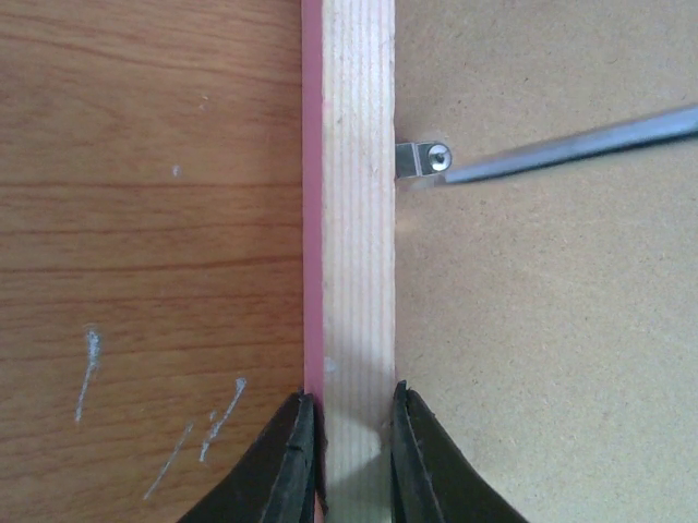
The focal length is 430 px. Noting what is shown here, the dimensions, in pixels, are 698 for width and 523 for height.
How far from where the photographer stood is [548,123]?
113mm

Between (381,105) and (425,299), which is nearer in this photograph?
(381,105)

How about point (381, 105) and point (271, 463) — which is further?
point (381, 105)

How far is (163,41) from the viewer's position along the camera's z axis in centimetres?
9.1

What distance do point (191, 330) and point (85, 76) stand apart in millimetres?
57

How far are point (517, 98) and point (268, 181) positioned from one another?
0.068 meters

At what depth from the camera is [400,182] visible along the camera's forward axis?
0.338 feet

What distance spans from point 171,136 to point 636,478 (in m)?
0.161

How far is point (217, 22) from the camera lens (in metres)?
0.094

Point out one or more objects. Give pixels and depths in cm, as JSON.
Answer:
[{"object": "small metal clip", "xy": [420, 160], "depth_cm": 9.9}, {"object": "pale wood rail", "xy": [358, 218], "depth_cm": 8.2}, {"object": "brown backing", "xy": [545, 327], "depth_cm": 11.5}]

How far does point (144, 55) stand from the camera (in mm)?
90

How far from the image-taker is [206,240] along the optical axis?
0.095 metres

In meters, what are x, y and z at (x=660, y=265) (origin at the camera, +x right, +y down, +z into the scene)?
(0.095, 0.001, 0.127)

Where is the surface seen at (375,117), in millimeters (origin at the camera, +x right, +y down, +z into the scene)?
(6, -28, 82)

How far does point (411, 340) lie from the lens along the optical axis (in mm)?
106

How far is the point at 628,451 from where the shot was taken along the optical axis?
0.127 m

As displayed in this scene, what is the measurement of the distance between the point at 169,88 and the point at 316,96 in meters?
0.033
